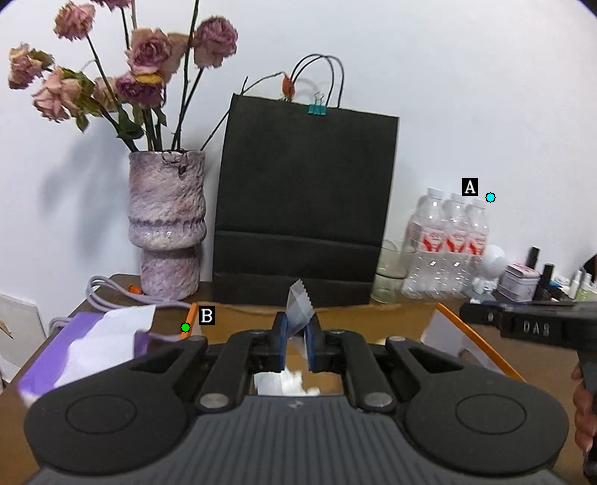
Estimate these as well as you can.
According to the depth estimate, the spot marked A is 0.538 meters from the camera.
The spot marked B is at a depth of 0.252 meters.
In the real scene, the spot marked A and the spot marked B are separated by 0.670 meters, point to point.
